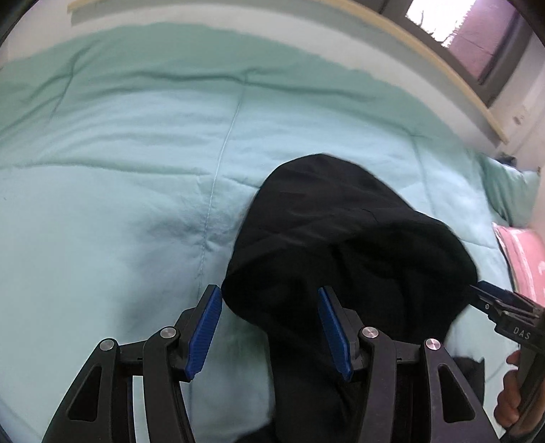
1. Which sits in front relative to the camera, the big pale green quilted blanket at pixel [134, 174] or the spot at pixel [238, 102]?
big pale green quilted blanket at pixel [134, 174]
